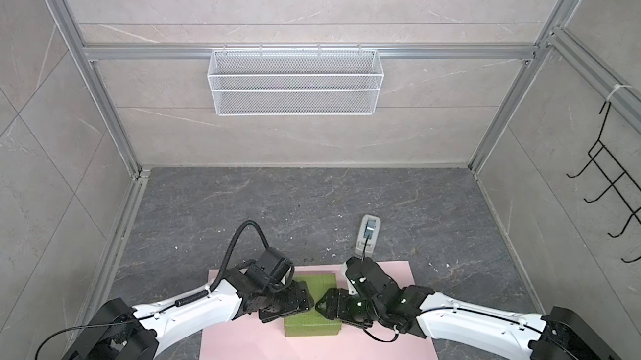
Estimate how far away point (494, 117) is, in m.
1.11
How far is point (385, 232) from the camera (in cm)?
106.7
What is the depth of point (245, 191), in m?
1.17
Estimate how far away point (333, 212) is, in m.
1.11
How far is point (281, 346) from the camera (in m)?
0.85
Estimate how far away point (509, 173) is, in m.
1.10
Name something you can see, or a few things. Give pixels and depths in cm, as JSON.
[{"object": "white wire mesh basket", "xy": [245, 86], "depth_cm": 95.5}]
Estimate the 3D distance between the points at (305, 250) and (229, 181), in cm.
36.2
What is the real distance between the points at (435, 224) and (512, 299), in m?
0.28
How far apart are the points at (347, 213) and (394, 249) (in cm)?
18.1
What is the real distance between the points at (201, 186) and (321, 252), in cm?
45.2
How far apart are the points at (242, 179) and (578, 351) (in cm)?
93.7
